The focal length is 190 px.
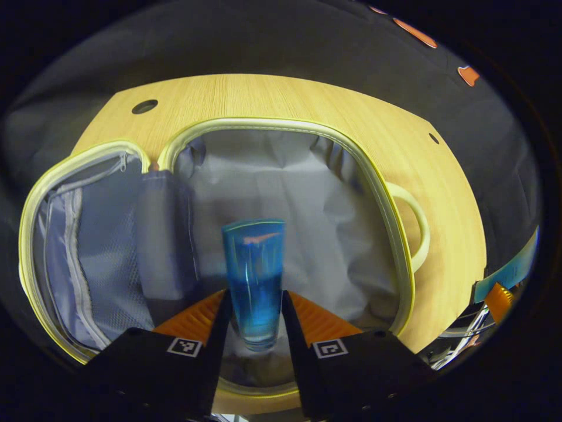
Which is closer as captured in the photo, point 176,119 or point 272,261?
point 272,261

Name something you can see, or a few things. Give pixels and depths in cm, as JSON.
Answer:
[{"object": "open suitcase", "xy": [294, 194], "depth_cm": 23.0}]

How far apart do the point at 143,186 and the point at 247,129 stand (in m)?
0.130

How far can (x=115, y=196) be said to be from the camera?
0.142m

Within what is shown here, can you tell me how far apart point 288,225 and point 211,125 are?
0.508 ft

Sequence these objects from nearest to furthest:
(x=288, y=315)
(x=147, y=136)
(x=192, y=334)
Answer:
1. (x=192, y=334)
2. (x=288, y=315)
3. (x=147, y=136)

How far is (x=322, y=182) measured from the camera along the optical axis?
0.240 m

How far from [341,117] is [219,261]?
0.398m

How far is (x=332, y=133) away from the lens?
206mm

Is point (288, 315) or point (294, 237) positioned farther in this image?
point (294, 237)

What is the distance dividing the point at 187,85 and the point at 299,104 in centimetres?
26.3

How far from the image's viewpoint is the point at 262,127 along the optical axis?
0.194 m

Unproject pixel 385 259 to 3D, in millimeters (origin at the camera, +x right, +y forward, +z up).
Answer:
(115, 175, -58)

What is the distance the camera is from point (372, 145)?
0.339 metres

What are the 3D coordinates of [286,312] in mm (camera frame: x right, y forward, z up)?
(6, 110, -77)

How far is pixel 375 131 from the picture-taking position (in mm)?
368

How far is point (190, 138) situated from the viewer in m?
0.168

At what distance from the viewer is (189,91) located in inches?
11.53
